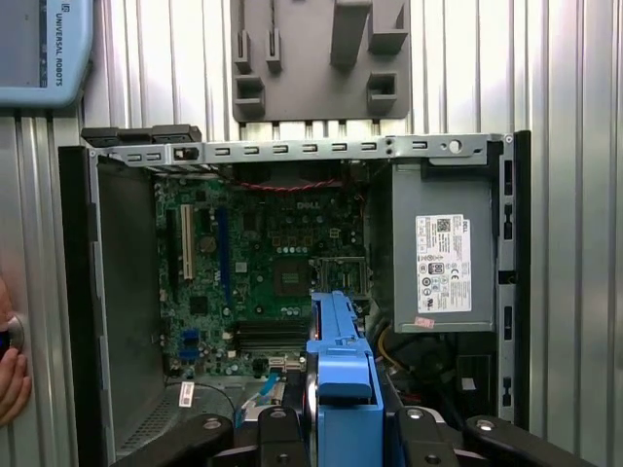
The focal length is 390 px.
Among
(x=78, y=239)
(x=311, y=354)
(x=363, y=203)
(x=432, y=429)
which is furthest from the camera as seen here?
(x=363, y=203)

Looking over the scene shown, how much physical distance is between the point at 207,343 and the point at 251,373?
63 mm

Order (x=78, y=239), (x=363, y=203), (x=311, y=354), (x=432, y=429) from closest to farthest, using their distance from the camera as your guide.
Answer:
(x=432, y=429) → (x=311, y=354) → (x=78, y=239) → (x=363, y=203)

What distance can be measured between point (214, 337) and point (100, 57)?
0.37 meters

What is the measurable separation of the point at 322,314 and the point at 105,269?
20.2 centimetres

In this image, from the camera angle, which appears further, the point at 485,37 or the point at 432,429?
the point at 485,37

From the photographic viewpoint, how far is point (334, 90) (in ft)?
1.48

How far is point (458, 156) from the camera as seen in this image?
0.29 metres

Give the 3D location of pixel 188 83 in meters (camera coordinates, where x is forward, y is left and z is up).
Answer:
(0.463, 0.149, 0.188)

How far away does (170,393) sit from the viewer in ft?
1.51

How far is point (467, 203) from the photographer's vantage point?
0.30 meters

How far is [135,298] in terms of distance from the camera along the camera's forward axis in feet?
1.28

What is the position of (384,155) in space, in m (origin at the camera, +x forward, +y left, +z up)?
(0.287, -0.054, 0.062)

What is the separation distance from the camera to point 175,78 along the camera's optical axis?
46.3 cm

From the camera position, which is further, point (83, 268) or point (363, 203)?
point (363, 203)

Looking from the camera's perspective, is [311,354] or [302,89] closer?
[311,354]

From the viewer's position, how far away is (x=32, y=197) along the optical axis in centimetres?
47.6

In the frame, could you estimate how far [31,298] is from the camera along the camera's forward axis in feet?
1.59

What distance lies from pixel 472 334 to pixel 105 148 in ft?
1.09

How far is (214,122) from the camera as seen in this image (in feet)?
1.52

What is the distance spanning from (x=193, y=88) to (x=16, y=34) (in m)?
0.21

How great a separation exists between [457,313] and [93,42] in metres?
0.51

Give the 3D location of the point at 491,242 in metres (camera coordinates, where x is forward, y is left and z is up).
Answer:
(0.303, -0.142, -0.003)
